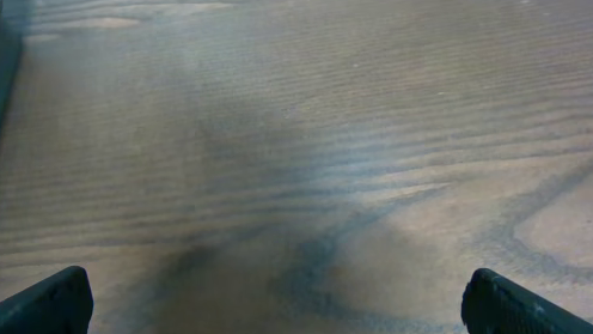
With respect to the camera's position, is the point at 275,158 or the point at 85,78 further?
the point at 85,78

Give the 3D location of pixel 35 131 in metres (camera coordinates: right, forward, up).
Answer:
(-0.169, 0.239, 0.023)

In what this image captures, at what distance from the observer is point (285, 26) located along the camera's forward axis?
0.282m

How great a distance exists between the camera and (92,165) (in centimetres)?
22.9

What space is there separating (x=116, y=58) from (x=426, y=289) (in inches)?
9.75

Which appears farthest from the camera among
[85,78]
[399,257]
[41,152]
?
[85,78]

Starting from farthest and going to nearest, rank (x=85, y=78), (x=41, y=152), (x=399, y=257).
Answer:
(x=85, y=78)
(x=41, y=152)
(x=399, y=257)

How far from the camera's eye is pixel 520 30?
28.2 cm

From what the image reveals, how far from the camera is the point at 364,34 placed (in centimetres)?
28.0

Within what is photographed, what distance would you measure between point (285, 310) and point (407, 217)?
8.3 cm

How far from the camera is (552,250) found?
212 mm

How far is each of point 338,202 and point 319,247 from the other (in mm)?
28

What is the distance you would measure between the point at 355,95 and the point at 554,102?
0.126 m

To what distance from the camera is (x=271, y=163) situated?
232 mm

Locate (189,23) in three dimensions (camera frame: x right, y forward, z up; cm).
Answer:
(-8.1, 28.3, 10.8)

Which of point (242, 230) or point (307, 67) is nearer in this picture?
point (242, 230)

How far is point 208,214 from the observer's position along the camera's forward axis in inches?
8.55

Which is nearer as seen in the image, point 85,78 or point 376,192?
point 376,192

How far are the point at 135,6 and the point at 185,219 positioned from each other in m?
0.183

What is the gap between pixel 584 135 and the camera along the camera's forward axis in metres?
0.243

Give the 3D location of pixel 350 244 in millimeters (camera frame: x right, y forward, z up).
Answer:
(29, 211, -41)

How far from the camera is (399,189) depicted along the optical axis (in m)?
0.226

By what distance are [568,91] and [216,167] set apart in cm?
23.0
